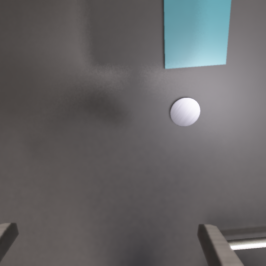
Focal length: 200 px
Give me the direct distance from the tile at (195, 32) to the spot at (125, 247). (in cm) ~23.0 cm
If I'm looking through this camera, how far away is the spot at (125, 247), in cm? ~23.1 cm
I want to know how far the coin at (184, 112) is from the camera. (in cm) ~17.1 cm
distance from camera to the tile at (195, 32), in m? ~0.148 m
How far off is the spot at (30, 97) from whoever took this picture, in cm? ~16.9 cm
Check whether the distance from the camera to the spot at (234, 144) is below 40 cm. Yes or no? yes
